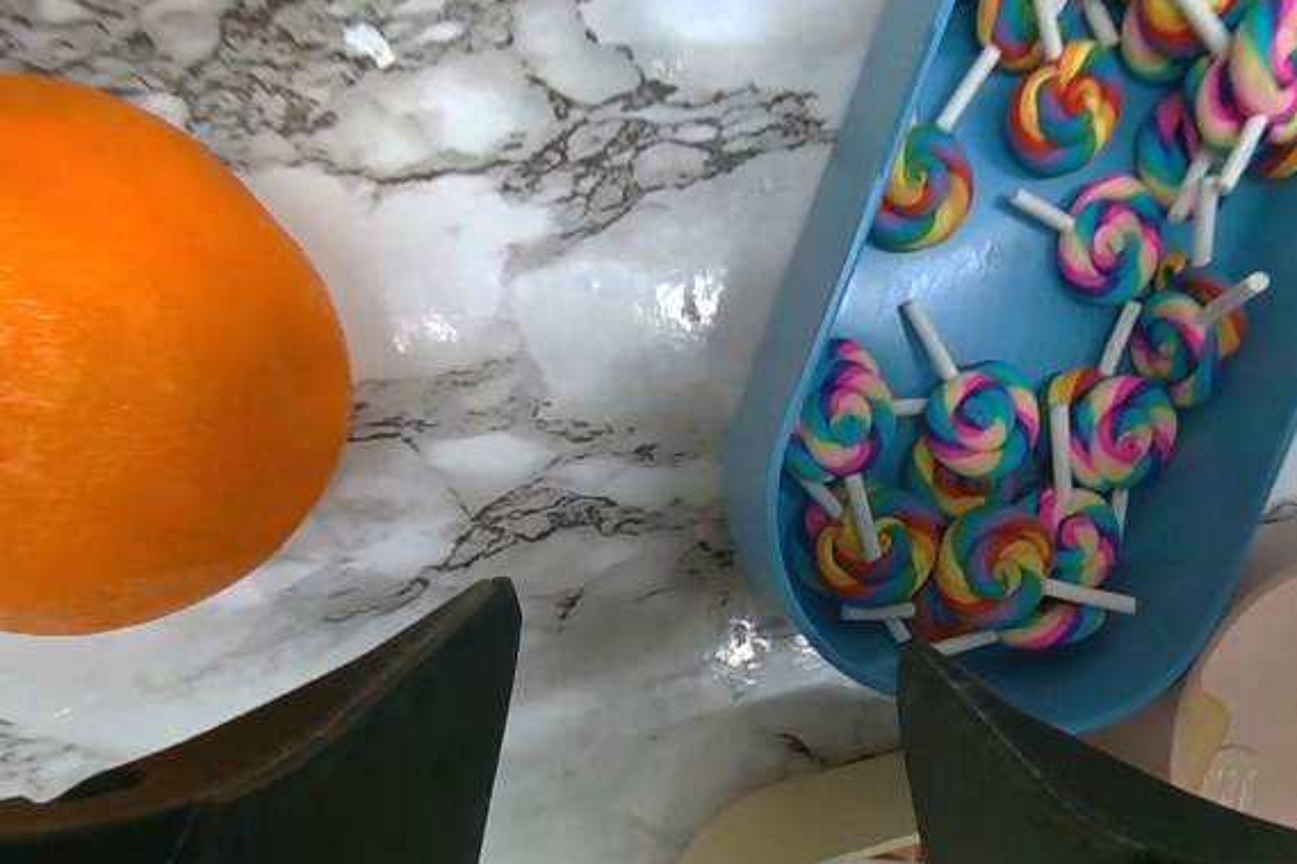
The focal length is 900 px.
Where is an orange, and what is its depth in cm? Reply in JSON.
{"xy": [174, 361], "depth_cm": 10.8}
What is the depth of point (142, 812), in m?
0.065
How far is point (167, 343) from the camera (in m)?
0.107
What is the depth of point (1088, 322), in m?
0.201
